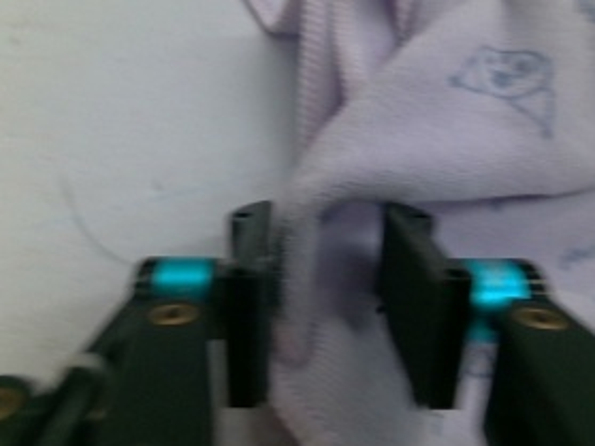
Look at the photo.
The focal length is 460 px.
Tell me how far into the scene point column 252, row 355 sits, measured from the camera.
About 7.3cm
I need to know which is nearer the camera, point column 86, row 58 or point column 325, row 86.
Point column 325, row 86
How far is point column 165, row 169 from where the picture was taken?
About 13.1cm
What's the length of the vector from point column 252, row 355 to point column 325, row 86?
About 7.1cm
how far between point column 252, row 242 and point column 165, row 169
About 6.1cm
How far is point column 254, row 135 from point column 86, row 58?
About 6.1cm
